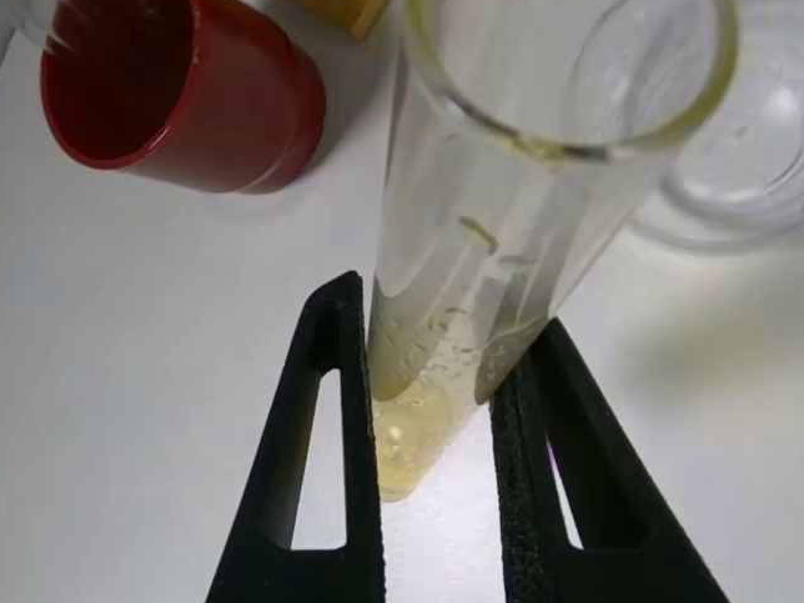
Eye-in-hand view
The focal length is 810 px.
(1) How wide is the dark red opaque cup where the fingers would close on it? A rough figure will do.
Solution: roughly 8cm
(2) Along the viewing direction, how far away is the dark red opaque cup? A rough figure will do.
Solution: roughly 29cm
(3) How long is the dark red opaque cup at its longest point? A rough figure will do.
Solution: roughly 11cm
